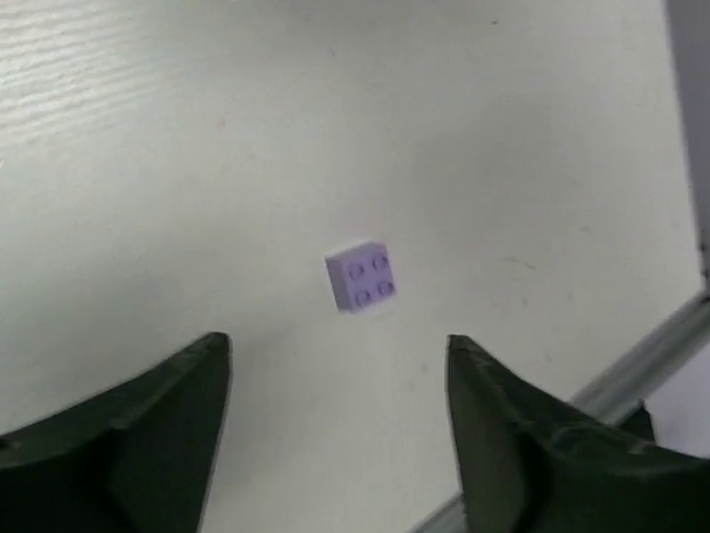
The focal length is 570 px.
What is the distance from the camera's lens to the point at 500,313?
40.9cm

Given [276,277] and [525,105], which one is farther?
[525,105]

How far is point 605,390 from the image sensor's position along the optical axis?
19.16 inches

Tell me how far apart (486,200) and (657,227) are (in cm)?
20.9

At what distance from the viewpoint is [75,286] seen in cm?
26.4

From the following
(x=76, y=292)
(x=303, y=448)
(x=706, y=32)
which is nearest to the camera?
(x=76, y=292)

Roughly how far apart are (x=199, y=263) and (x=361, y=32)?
162 millimetres

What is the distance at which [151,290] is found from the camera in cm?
28.2

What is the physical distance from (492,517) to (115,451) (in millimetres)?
64

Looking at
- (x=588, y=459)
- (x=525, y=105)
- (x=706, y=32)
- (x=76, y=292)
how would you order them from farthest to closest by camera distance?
(x=706, y=32) > (x=525, y=105) > (x=76, y=292) > (x=588, y=459)

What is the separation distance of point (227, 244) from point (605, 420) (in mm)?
370

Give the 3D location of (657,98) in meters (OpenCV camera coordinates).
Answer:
(0.258, -0.143, 0.480)

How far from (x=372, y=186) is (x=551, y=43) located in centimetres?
18.3

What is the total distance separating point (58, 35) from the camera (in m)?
0.25

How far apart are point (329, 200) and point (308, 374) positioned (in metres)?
0.10

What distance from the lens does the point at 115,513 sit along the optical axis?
8.2 cm

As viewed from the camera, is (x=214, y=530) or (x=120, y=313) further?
(x=214, y=530)

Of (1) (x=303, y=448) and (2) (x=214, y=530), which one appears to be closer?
(2) (x=214, y=530)

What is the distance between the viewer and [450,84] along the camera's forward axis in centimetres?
36.5

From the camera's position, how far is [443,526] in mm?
404

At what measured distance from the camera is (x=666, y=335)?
0.54 metres

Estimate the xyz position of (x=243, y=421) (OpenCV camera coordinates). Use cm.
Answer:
(-6.3, 8.7, 31.4)

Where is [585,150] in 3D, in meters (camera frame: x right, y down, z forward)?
(0.179, -0.090, 0.439)
